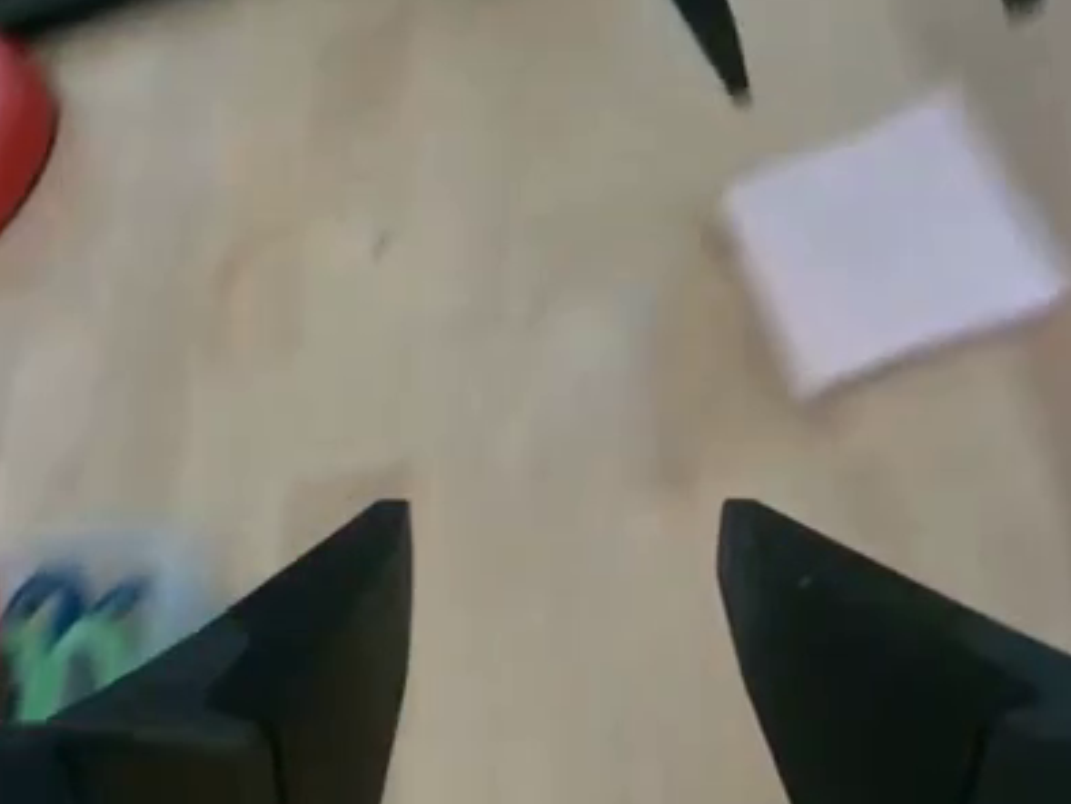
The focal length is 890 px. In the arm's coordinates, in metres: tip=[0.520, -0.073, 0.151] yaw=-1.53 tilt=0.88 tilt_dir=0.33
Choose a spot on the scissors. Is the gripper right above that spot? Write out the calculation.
Scissors: pixel (66, 628)
Going straight down, the gripper lands at: (709, 707)
Offset right in the picture ≈ -0.192 m
Offset up in the picture ≈ 0.028 m
Picture right, in the arm's axes = (cos(yaw), sin(yaw)) = (cos(-1.53), sin(-1.53)) = (0.041, -0.999)
Picture up, in the arm's axes = (-sin(yaw), cos(yaw)) = (0.999, 0.041)
Move = offset right · picture right + offset up · picture up = -0.192 · (0.041, -0.999) + 0.028 · (0.999, 0.041) = (0.020, 0.193) m
New position = tip + move = (0.520, -0.073) + (0.020, 0.193) = (0.540, 0.120) m
Length of the move = √(0.020² + 0.193²) = 0.194 m
Lined up (within 0.02 m)? 0.194 ≥ 0.02, so no
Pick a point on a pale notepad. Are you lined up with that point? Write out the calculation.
Pale notepad: pixel (897, 254)
Going straight down, the gripper lands at: (709, 707)
Offset right in the picture ≈ 0.070 m
Offset up in the picture ≈ 0.121 m
Picture right, in the arm's axes = (cos(yaw), sin(yaw)) = (cos(-1.53), sin(-1.53)) = (0.041, -0.999)
Picture up, in the arm's axes = (-sin(yaw), cos(yaw)) = (0.999, 0.041)
Move = offset right · picture right + offset up · picture up = 0.070 · (0.041, -0.999) + 0.121 · (0.999, 0.041) = (0.124, -0.065) m
New position = tip + move = (0.520, -0.073) + (0.124, -0.065) = (0.644, -0.138) m
Length of the move = √(0.124² + (-0.065)²) = 0.140 m
Lined up (within 0.02 m)? 0.140 ≥ 0.02, so no
